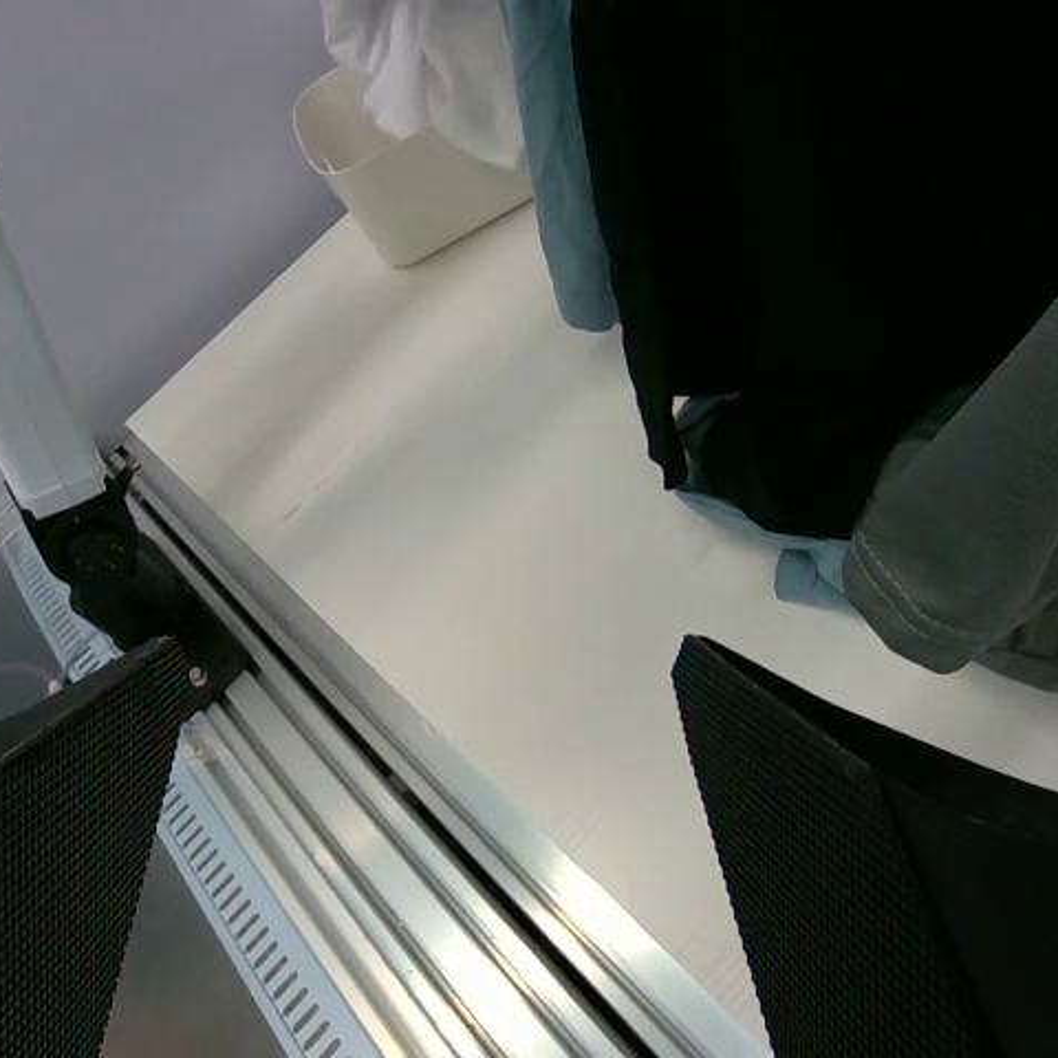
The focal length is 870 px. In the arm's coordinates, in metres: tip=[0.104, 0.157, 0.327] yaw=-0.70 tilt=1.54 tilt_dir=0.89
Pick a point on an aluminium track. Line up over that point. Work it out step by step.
Aluminium track: at (439, 776)
Going straight down, the gripper lands at: (736, 983)
Offset right in the picture: about -0.141 m
Offset up in the picture: about 0.119 m
Picture right, in the arm's axes = (cos(yaw), sin(yaw)) = (cos(-0.70), sin(-0.70)) = (0.765, -0.644)
Picture up, in the arm's axes = (-sin(yaw), cos(yaw)) = (0.644, 0.765)
Move = offset right * picture right + offset up * picture up = -0.141 * (0.765, -0.644) + 0.119 * (0.644, 0.765) = (-0.031, 0.182) m
Target = tip + move = (0.104, 0.157) + (-0.031, 0.182) = (0.073, 0.339) m
Distance to move = sqrt((-0.031)^2 + 0.182^2) = 0.185 m
Already lined up (within 0.02 m)? 0.185 >= 0.02, so no
